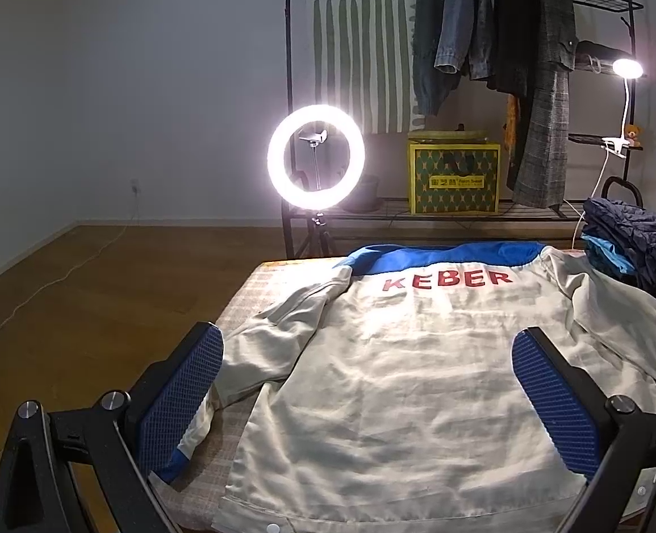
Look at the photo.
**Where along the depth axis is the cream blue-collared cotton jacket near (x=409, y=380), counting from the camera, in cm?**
47.9

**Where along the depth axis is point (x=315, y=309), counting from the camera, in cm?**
61.9

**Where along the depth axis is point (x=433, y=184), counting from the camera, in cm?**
121.1

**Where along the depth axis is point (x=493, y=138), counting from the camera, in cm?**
125.4

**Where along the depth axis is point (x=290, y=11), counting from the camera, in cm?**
109.1

